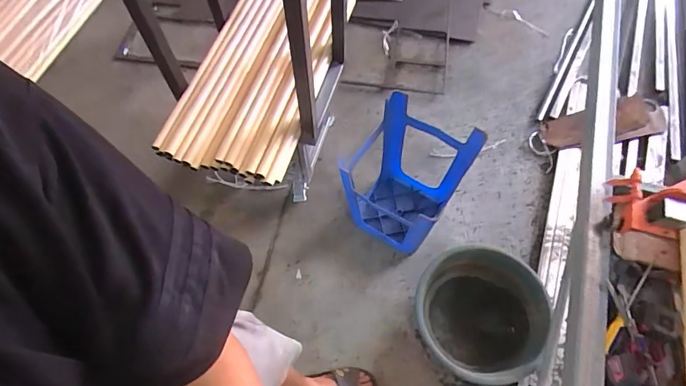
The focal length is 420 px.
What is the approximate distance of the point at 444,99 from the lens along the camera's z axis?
188.2 cm

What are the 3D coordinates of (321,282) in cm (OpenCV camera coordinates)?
(-7.5, 31.6, 147.8)

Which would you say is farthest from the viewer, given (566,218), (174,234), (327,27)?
(566,218)

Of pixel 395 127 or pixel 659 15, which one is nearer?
pixel 395 127

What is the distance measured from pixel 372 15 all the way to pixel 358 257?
1314 mm

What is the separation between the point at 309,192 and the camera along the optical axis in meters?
1.64

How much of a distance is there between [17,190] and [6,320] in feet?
0.20

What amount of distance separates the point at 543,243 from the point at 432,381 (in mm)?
665

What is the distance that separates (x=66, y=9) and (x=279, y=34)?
1.78 m

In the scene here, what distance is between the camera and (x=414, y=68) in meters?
2.02

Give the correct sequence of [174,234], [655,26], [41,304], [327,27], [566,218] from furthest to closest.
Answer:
1. [655,26]
2. [566,218]
3. [327,27]
4. [174,234]
5. [41,304]

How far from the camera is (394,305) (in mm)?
1420

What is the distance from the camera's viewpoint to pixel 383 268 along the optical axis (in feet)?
4.88

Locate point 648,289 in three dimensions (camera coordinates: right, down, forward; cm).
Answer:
(60.2, 18.9, 82.8)

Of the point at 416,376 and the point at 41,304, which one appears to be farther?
the point at 416,376

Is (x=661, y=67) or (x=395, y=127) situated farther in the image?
(x=661, y=67)

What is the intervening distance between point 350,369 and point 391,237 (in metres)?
0.47

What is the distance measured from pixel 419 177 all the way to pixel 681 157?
113.1 centimetres

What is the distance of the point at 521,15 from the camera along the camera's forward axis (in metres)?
2.44

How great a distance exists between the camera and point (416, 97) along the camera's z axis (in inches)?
75.04

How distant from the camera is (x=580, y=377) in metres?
0.74

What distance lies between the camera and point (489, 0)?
2.34 m

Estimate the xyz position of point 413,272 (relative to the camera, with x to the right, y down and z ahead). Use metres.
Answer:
(0.243, 0.273, 1.451)
